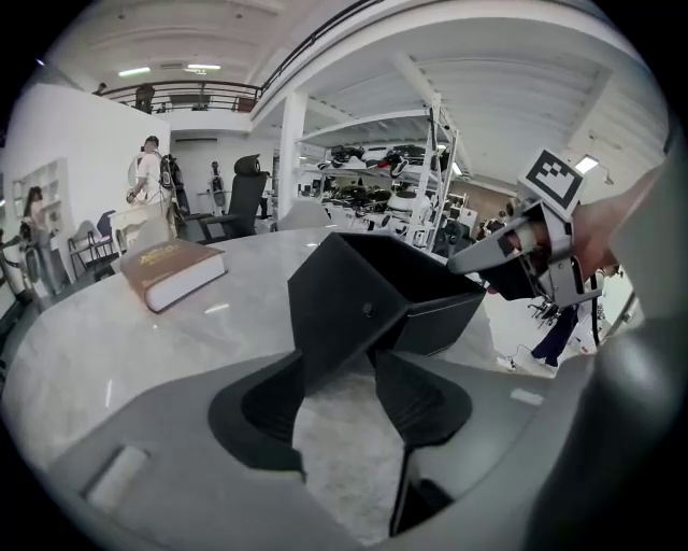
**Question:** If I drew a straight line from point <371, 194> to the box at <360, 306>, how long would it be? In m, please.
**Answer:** 1.593

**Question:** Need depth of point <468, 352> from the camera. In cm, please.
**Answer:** 18.1

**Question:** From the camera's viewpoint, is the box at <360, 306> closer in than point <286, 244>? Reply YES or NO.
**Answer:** YES

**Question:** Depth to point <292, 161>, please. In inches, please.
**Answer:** 82.2

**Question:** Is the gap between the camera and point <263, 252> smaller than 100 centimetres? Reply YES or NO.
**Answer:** YES

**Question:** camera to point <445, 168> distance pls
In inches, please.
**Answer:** 48.7

